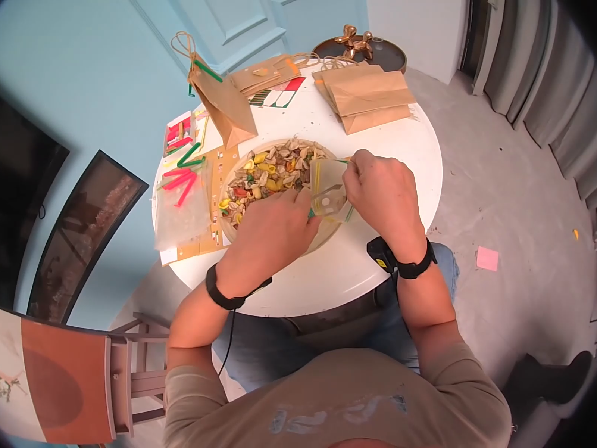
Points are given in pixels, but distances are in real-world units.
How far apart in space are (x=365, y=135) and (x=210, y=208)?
44.8 cm

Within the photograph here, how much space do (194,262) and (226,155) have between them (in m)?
0.318

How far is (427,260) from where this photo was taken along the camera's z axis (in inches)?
11.14

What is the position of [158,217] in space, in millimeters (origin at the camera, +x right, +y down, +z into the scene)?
(-415, -17, 594)

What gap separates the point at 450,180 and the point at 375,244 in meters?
1.077

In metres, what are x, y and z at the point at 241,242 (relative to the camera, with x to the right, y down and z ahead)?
(-0.073, 0.024, 0.289)

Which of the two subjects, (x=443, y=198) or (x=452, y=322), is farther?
(x=443, y=198)

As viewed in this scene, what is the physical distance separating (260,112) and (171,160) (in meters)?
0.338

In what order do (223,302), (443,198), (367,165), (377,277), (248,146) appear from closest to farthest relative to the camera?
(367,165) < (223,302) < (377,277) < (248,146) < (443,198)

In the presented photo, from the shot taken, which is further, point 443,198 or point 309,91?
point 443,198

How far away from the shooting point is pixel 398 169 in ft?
0.850

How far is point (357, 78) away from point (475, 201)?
1.009 meters

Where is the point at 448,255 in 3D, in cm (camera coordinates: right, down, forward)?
(34.0, 7.2, 43.4)

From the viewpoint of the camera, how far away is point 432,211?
0.454m

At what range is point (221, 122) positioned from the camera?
55.9cm

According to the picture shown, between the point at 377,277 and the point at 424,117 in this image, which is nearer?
the point at 377,277

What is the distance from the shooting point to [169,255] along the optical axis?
1.840ft

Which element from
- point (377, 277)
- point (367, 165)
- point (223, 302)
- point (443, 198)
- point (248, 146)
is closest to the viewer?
point (367, 165)

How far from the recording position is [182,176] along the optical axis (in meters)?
0.612

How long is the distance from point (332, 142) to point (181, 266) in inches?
20.04

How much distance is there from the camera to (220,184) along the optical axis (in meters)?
0.595

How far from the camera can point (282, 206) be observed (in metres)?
0.296

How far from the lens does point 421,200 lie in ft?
1.534
